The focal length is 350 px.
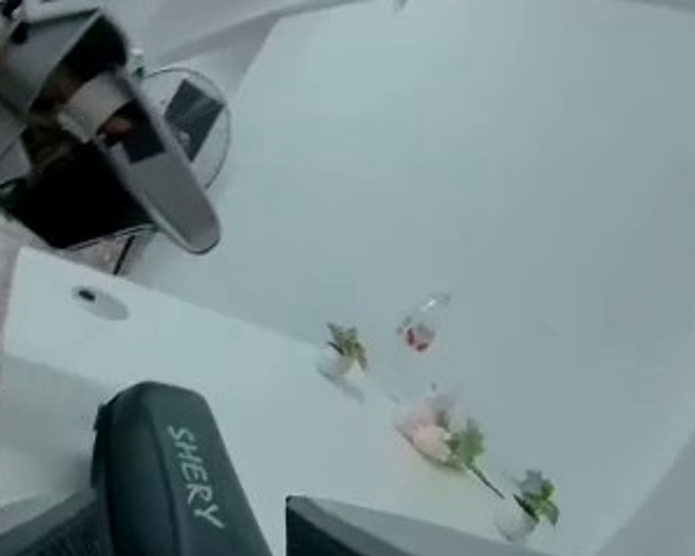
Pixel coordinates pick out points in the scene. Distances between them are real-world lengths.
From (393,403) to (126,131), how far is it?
2.113ft

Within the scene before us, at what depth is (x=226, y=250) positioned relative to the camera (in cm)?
158.0

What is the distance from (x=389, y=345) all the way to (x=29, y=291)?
0.61 meters

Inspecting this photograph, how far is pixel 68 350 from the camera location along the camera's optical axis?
19.7 centimetres

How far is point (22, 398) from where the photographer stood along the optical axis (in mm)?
129

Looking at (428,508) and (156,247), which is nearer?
(428,508)

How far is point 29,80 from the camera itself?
0.09 metres

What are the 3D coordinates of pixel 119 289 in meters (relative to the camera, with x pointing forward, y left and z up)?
(0.349, 0.259, -0.008)

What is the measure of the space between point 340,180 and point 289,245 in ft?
0.99

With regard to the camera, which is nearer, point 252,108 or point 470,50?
point 470,50

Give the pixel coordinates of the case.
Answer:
[187,536]

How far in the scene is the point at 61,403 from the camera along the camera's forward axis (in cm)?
15.1

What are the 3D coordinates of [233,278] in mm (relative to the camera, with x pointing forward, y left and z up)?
(1483, 483, 7)

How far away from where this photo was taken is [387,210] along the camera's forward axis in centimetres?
116.4

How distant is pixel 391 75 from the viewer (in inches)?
53.12

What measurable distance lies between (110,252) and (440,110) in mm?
2789

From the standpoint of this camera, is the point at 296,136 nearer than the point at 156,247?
Yes

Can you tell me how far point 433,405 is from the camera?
56.3cm
